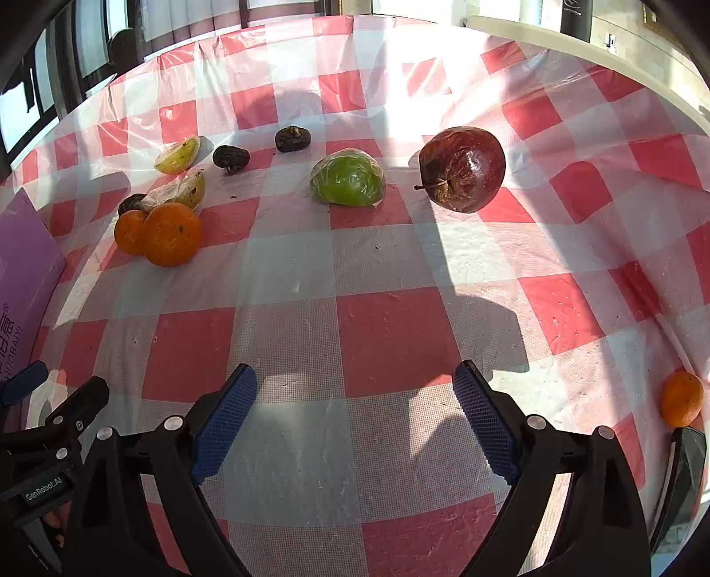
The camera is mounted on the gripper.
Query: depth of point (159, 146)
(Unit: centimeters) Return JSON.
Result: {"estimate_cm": 25.8}
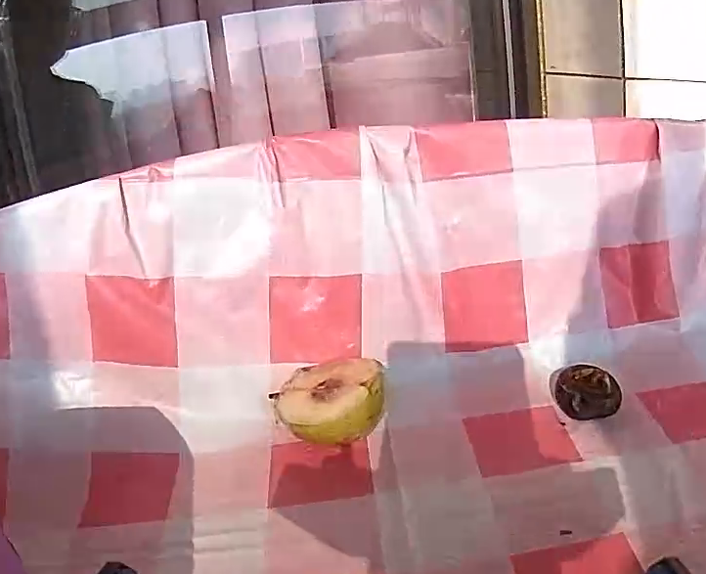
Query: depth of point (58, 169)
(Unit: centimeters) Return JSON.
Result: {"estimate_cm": 48.6}
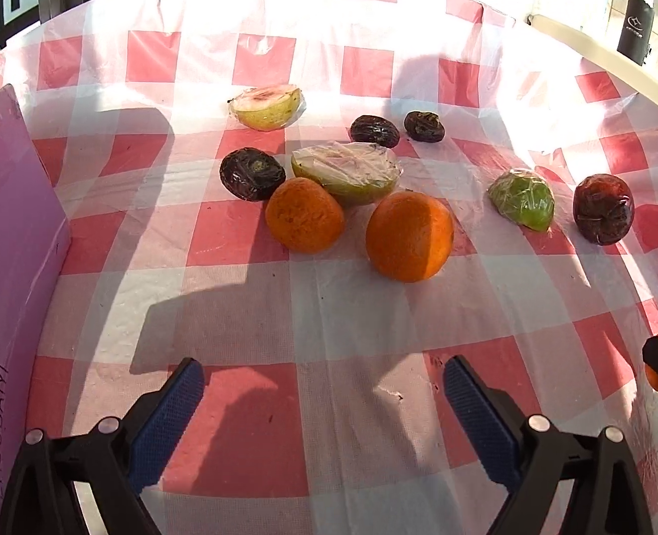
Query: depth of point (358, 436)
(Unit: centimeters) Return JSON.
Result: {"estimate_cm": 10.6}
